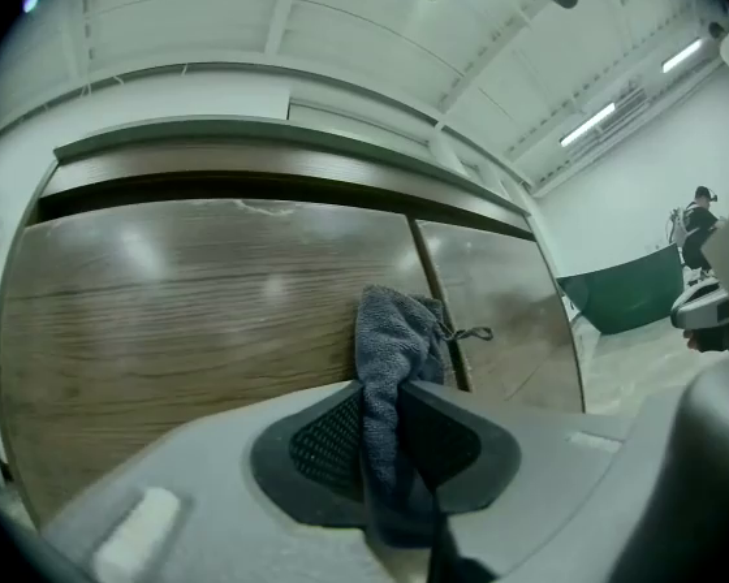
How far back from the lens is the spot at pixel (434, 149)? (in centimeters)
Approx. 179.5 cm
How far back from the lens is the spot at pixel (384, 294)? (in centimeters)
Approx. 11.5 cm
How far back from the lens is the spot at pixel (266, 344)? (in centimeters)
Approx. 10.0 cm
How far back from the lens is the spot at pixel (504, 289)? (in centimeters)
Approx. 21.0 cm
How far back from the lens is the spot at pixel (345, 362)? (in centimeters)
Approx. 11.4 cm
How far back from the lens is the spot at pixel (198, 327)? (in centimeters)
Approx. 8.6 cm
